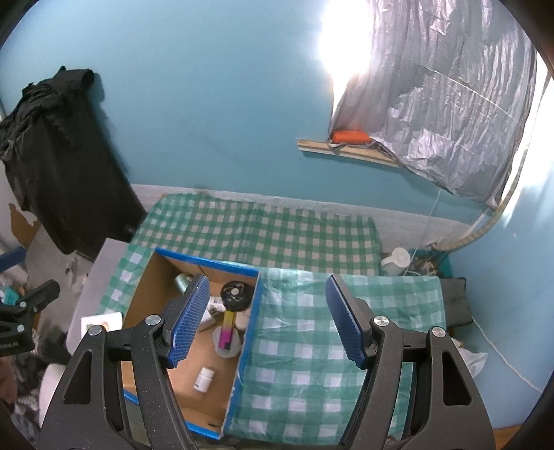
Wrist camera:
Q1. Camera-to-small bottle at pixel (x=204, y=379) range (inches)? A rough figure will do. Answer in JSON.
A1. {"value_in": 12}

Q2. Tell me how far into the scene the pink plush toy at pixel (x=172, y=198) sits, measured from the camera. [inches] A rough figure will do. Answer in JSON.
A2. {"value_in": null}

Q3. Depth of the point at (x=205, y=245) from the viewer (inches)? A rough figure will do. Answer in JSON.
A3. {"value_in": 37}

